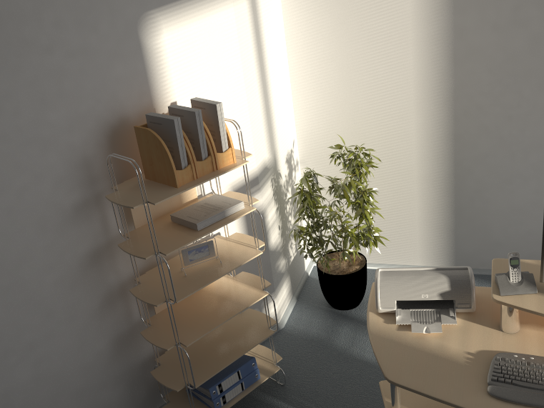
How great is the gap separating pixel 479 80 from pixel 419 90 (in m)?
0.36

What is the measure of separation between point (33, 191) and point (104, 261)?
52cm

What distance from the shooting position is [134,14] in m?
2.90

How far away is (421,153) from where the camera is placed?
13.7 feet

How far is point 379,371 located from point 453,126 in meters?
1.60

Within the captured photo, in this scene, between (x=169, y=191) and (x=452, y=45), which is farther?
(x=452, y=45)

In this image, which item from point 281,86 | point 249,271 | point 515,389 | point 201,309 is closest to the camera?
point 515,389

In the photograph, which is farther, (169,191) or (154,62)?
(154,62)

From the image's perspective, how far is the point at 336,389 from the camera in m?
3.52

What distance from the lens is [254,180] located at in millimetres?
3678

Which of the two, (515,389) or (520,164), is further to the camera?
(520,164)

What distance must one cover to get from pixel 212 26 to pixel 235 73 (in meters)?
0.29

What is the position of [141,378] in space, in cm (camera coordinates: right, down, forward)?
(-69, 93, 340)

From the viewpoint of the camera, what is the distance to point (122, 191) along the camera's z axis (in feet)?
9.44

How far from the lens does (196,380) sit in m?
3.15

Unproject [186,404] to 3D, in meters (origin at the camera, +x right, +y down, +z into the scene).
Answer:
(-0.45, 1.06, 3.37)

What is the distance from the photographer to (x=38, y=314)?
9.47ft

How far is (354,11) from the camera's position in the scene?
390cm

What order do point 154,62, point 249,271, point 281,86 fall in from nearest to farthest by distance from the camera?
point 154,62 → point 249,271 → point 281,86

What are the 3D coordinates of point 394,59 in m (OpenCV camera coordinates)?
(0.77, -0.90, 3.95)

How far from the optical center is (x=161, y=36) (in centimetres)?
303

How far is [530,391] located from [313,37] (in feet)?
8.43

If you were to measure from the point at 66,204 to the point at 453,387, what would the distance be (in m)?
1.82
